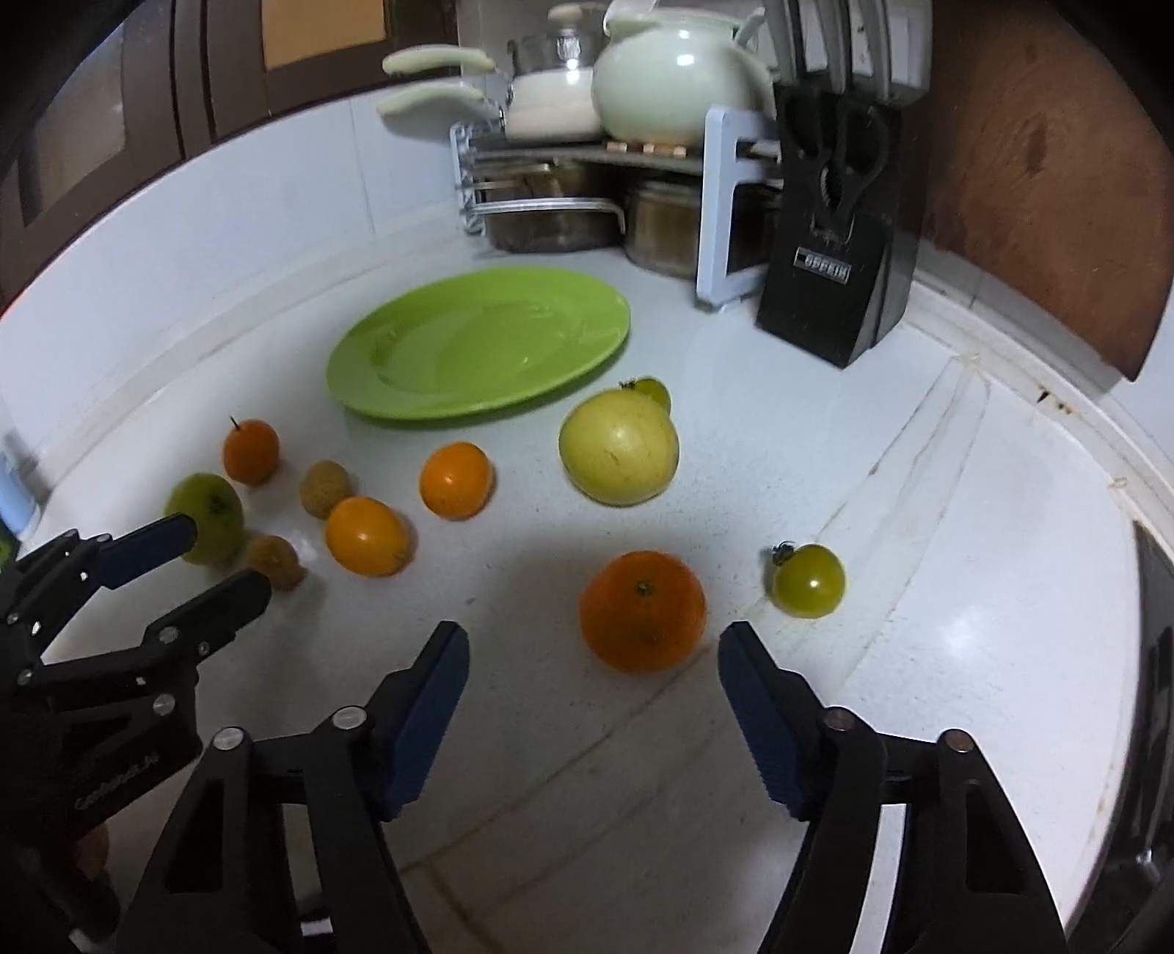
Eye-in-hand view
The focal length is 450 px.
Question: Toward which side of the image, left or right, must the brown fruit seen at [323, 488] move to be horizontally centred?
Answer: right

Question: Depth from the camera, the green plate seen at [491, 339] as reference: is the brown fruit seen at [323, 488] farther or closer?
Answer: closer

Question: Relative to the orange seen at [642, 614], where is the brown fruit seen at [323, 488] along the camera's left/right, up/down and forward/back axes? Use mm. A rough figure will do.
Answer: left 145 mm, up 41 mm, forward 59 mm

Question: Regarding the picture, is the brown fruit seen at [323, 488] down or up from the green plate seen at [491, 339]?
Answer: down

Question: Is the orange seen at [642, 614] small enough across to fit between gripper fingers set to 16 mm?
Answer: no

